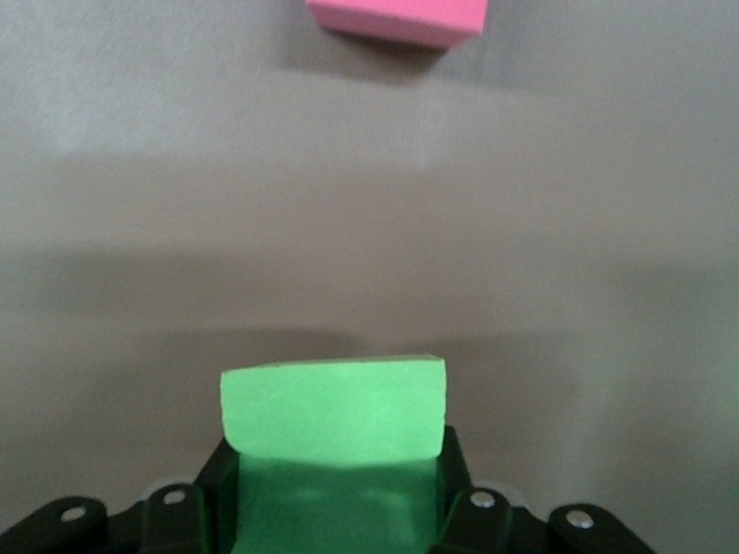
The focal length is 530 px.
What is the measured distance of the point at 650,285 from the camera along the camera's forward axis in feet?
0.840

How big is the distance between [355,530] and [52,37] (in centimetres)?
22.4

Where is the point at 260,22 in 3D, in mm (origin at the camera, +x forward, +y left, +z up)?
(216, 46, 106)

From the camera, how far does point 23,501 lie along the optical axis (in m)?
0.282

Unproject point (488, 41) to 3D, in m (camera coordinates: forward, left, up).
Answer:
(0.220, -0.051, 0.100)

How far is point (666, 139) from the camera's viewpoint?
0.769 ft

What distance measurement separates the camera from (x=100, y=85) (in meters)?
0.222

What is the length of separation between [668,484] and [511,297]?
150 millimetres

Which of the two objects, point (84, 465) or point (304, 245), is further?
point (84, 465)

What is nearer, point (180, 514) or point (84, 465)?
point (180, 514)

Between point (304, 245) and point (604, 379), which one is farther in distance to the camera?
point (604, 379)

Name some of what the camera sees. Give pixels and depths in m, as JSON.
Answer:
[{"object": "green block", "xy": [333, 410], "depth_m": 0.136}]

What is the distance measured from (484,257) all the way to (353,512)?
0.477ft

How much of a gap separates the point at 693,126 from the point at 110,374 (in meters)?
0.301

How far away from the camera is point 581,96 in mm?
228

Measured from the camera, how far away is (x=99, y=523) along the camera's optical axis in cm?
10.9

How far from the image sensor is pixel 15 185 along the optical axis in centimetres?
23.2

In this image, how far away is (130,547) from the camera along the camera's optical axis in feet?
0.345
